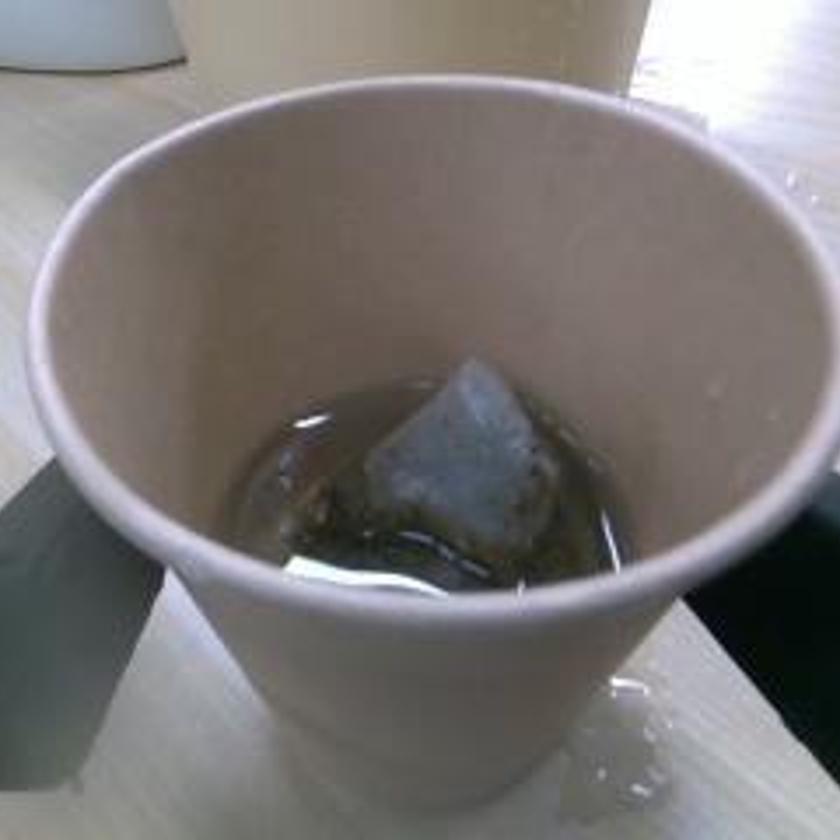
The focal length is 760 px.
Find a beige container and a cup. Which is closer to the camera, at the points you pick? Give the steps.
Beige container: at (264, 43), depth ≈ 18.8 cm
Cup: at (379, 229), depth ≈ 10.7 cm
Comparison: 10.7 < 18.8
Closer: cup
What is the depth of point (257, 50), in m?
0.191
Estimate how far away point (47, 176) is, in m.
0.249
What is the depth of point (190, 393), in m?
0.087
